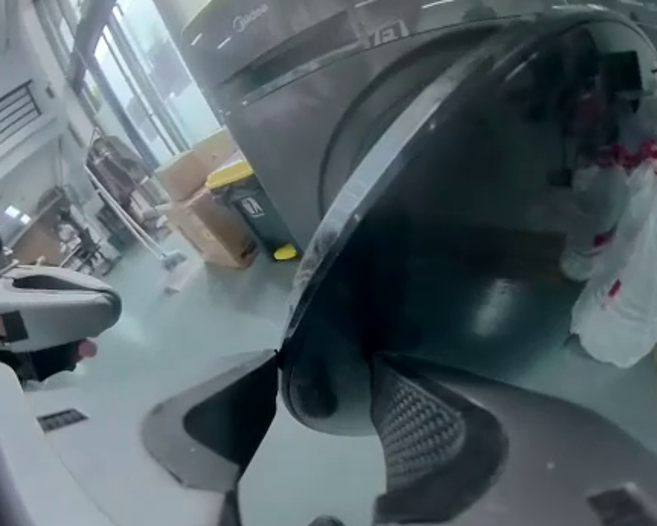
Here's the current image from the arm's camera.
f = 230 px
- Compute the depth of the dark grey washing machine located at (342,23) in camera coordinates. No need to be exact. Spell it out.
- fourteen centimetres
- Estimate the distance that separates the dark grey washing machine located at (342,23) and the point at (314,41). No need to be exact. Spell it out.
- three centimetres
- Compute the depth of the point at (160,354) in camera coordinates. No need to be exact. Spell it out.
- one hundred eight centimetres
